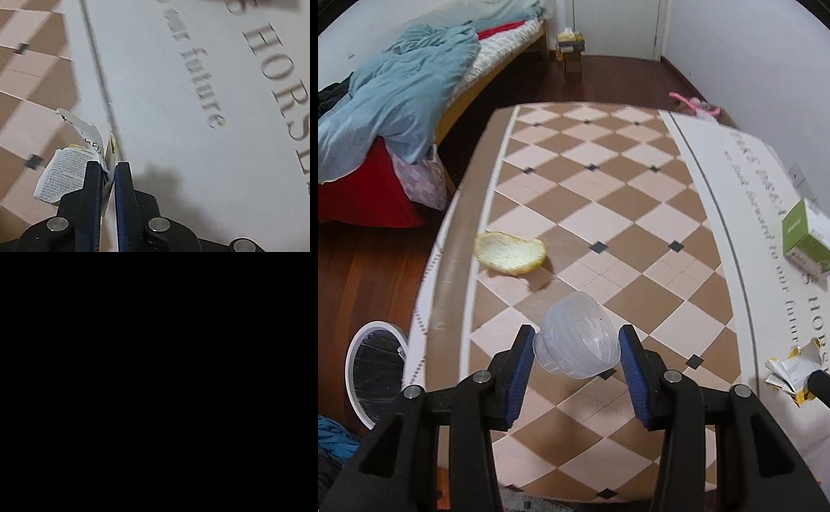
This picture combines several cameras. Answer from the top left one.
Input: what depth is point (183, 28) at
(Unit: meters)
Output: 0.220 m
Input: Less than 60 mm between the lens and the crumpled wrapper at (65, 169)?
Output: No
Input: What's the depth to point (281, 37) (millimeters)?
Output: 203 mm
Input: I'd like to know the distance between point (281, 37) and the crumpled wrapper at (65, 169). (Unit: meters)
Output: 0.190 m
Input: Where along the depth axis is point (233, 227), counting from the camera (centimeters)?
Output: 17.6 cm
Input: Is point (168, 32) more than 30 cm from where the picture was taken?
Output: No
